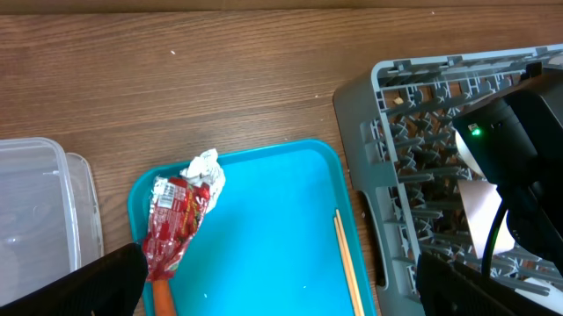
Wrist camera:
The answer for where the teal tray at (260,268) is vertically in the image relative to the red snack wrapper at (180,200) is down.
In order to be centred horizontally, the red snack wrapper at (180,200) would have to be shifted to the right.
